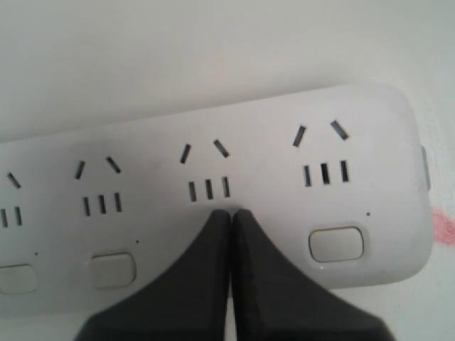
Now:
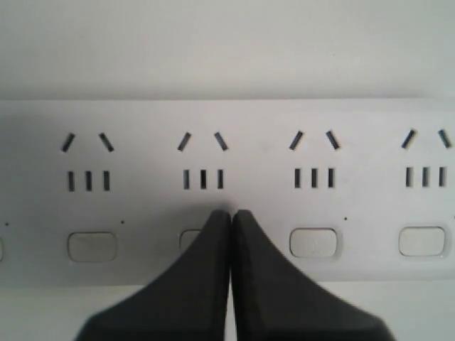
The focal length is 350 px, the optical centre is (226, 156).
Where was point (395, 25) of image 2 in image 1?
[312, 22]
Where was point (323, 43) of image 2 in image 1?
[235, 53]
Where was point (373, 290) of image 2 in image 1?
hidden
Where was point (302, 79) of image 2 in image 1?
[217, 93]
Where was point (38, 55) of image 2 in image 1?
out of view
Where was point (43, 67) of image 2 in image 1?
out of view
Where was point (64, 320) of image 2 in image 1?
out of view
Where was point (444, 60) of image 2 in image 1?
[375, 51]
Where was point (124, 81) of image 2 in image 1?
[44, 116]
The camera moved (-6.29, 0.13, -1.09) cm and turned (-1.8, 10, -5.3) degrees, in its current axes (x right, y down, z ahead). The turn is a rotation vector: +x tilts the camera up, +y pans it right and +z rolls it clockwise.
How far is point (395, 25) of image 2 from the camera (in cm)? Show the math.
In image 1: (312, 22)
Lens distortion: small
Without the rotation = (312, 22) rotated by (1.8, -10, 5.3) degrees = (262, 19)
Shift in x = 262 - 395 = -133 px
Pixels from centre = 262 - 226 = 36 px
Depth = (focal length * move right - pixels from centre * move ahead) / shift = (350 * (-6.29) - 36 * (-1.09)) / (-133) = (-2201.5 - (-39.24)) / (-133) = -2162.26 / (-133) = 16.3 cm
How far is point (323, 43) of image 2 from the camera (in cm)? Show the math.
In image 1: (235, 53)
Lens distortion: small
Without the rotation = (235, 53) rotated by (1.8, -10, 5.3) degrees = (184, 38)
Shift in x = 184 - 323 = -139 px
Pixels from centre = 184 - 226 = -42 px
Depth = (focal length * move right - pixels from centre * move ahead) / shift = (350 * (-6.29) - (-42) * (-1.09)) / (-139) = (-2201.5 - 45.78) / (-139) = -2247.28 / (-139) = 16.2 cm
